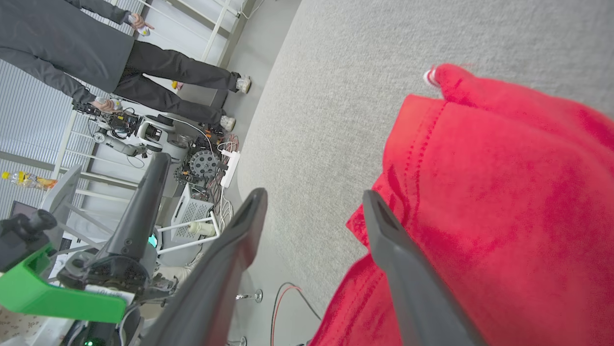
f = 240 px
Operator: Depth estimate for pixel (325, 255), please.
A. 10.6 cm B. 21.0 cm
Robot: B
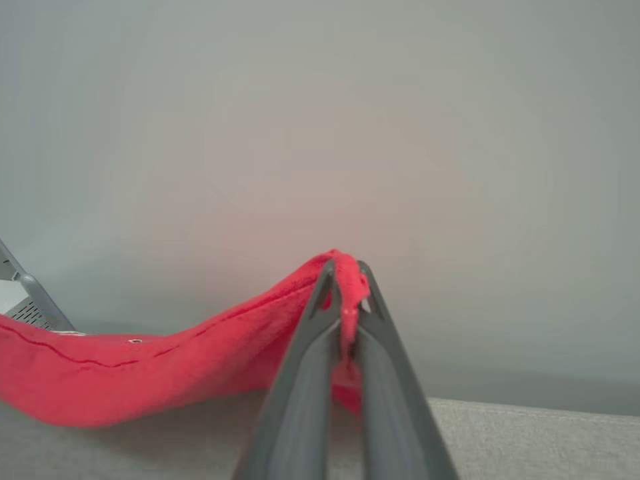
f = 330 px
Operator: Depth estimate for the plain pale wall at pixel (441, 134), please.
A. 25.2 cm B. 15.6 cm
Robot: A
